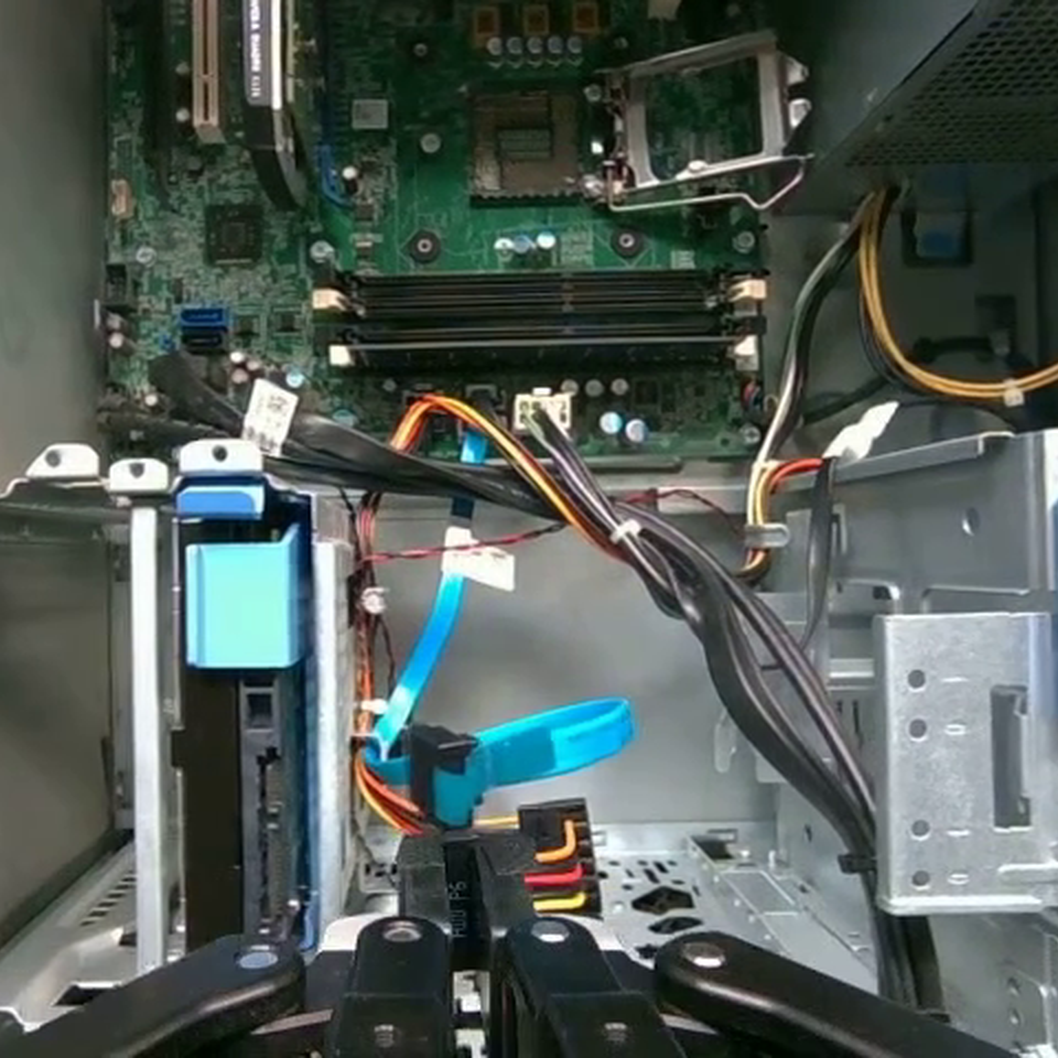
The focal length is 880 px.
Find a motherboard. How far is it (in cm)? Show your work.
Pixel: (373, 208)
Endpoints: (109, 225), (764, 232)
Apparent size = √((764 − 109)² + (232 − 225)²) = 655 px
True size ≈ 24.4 cm
Depth = focal length × true size ÷ apparent size = 880 × 24.4 ÷ 655 = 32.8 cm
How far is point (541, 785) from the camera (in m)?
0.339
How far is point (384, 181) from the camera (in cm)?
32.7
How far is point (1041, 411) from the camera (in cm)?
31.3
